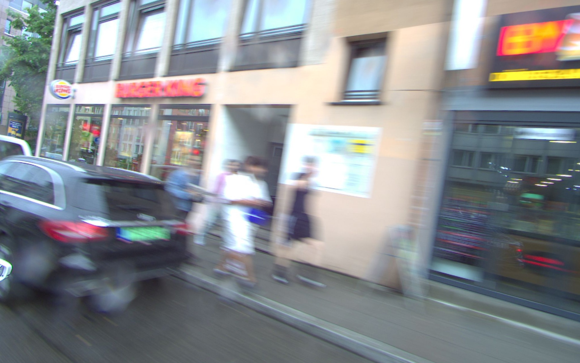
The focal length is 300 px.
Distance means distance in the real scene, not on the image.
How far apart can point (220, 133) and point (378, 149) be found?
378 centimetres

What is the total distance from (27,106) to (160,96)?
3187 cm

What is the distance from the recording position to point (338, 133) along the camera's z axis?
5.35 m

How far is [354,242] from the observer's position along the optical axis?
5068 millimetres

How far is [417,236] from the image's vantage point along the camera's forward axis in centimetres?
445

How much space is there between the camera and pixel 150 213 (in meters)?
3.36

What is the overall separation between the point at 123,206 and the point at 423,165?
4.05m

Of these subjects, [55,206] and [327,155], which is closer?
[55,206]

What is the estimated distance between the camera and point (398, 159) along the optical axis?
189 inches

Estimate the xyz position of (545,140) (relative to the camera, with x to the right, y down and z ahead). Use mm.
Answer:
(3335, -624, 3919)

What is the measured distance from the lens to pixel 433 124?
14.6ft

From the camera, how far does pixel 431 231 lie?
4520 mm

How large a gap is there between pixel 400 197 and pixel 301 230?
172 cm

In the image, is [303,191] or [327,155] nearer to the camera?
[303,191]

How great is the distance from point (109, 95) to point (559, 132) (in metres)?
11.2

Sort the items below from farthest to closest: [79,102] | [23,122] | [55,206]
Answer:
[23,122] → [79,102] → [55,206]

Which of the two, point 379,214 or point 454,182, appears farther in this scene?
point 379,214

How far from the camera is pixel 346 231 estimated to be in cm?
518

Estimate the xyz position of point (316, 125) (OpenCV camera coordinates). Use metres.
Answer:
(0.48, -1.16, 5.65)

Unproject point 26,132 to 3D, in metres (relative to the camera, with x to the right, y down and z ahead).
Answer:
(-29.12, -6.09, 32.76)

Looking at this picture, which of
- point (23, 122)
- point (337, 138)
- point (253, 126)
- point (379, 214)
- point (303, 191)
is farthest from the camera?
point (23, 122)

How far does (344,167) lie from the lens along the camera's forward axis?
5294 millimetres

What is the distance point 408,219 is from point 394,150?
1.09 meters
